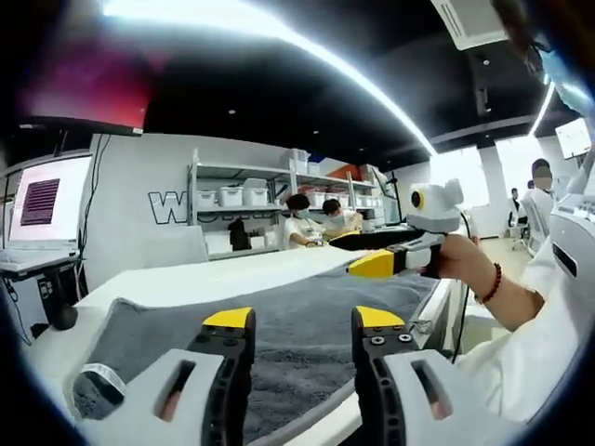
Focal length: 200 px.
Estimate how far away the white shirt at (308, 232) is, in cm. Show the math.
Physical size ≈ 37.9 cm
Edge pixels: (284, 232), (323, 232)
Size in the image = 323 - 284 = 39 px
Depth = focal length * physical size / size in the image = 200 * 37.9 / 39 = 194.4 cm
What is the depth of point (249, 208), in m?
2.481
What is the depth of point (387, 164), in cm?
498.8
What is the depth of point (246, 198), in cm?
253.0
